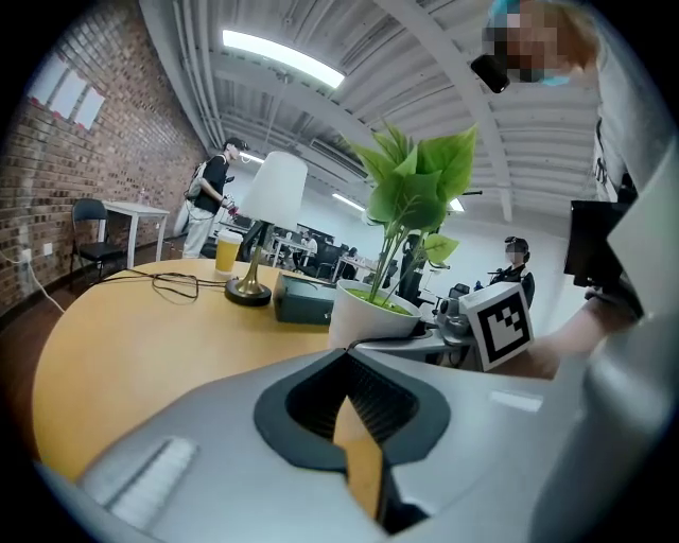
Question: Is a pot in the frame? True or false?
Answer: true

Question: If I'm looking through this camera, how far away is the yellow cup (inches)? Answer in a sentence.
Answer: From the lens, the yellow cup is about 18.1 inches away.

